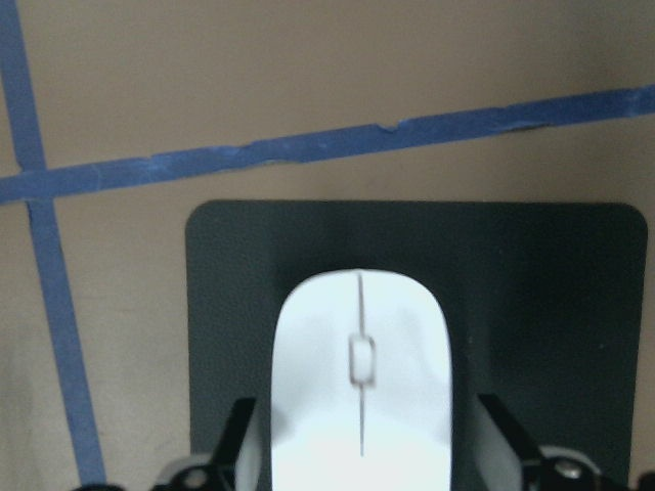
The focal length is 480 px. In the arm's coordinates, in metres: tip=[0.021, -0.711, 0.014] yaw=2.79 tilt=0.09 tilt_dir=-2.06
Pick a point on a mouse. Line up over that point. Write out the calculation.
Mouse: at (362, 377)
Spot straight below the gripper: (364, 416)
Gap right in the image ≈ 0.001 m
Gap up in the image ≈ 0.013 m
Image right, in the arm's axes = (cos(yaw), sin(yaw)) = (cos(2.79), sin(2.79)) = (-0.939, 0.344)
Image up, in the arm's axes = (-sin(yaw), cos(yaw)) = (-0.344, -0.939)
Move = gap right · image right + gap up · image up = 0.001 · (-0.939, 0.344) + 0.013 · (-0.344, -0.939) = (-0.005, -0.012) m
Goal = tip + move = (0.021, -0.711) + (-0.005, -0.012) = (0.016, -0.723) m
Length of the move = √((-0.005)² + (-0.012)²) = 0.013 m
Already lined up (within 0.02 m)? 0.013 < 0.02, so yes
